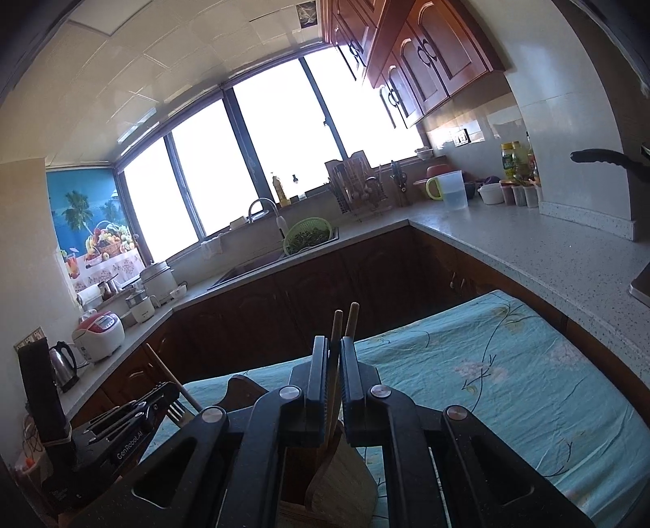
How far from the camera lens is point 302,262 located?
122.2 cm

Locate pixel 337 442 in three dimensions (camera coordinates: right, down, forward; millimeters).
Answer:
(5, 109, 139)

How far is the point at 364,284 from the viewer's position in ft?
4.086

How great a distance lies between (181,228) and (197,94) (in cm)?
122.7

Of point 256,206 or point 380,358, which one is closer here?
point 380,358

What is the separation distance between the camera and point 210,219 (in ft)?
6.521

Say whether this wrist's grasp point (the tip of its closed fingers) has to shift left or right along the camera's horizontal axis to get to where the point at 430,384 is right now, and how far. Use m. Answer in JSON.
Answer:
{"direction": "right", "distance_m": 0.132}

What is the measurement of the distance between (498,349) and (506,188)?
0.701 m

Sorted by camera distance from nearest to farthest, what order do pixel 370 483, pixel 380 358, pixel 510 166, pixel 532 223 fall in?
pixel 370 483, pixel 380 358, pixel 532 223, pixel 510 166

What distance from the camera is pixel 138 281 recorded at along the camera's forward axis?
135.4 cm

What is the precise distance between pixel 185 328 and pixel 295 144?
5.280 ft

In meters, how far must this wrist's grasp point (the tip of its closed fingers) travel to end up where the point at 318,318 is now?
1.214

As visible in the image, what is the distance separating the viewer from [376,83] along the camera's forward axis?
1445 millimetres

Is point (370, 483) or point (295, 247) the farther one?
point (295, 247)

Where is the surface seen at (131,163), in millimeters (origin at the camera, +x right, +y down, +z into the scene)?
(-1975, -1138, 1697)

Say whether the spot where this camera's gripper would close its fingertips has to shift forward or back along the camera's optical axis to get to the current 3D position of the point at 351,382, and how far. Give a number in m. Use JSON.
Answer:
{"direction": "back", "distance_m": 0.047}

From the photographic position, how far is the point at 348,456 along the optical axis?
0.147 meters

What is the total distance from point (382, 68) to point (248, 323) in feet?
5.950

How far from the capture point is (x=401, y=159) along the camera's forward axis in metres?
1.841

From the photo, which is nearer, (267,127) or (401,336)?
(401,336)

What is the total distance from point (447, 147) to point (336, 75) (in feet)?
3.704

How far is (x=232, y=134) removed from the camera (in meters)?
1.754

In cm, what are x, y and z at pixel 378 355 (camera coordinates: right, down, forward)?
(7.9, 12.6, 38.8)

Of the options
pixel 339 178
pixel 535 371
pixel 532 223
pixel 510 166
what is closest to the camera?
pixel 535 371

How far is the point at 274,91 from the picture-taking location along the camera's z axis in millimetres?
1649

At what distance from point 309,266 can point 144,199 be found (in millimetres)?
1935

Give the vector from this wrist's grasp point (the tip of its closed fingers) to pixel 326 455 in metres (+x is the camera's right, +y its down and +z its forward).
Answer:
(-0.004, 0.078, 0.002)
